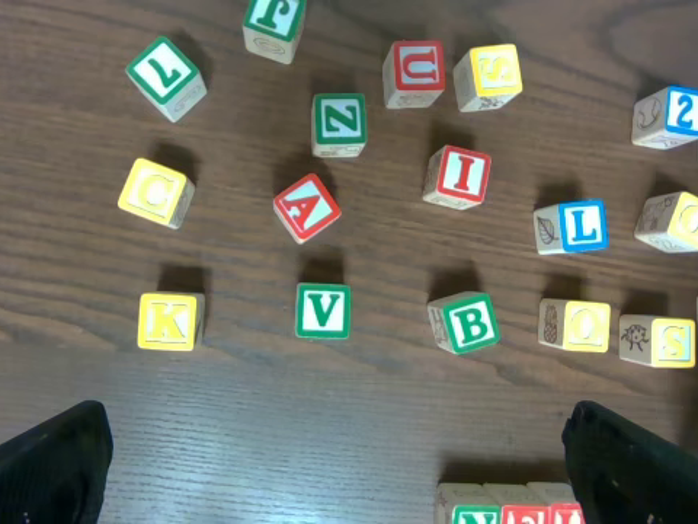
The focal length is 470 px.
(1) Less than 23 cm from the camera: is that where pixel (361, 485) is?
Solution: No
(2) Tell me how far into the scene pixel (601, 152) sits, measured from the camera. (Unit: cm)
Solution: Maybe 32.9 cm.
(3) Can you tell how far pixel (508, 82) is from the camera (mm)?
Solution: Around 288 mm.
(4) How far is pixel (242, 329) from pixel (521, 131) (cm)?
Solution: About 22.5 cm, straight-line.
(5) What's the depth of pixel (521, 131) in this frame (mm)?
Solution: About 321 mm from the camera.
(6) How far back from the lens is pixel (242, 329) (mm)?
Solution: Close to 291 mm.
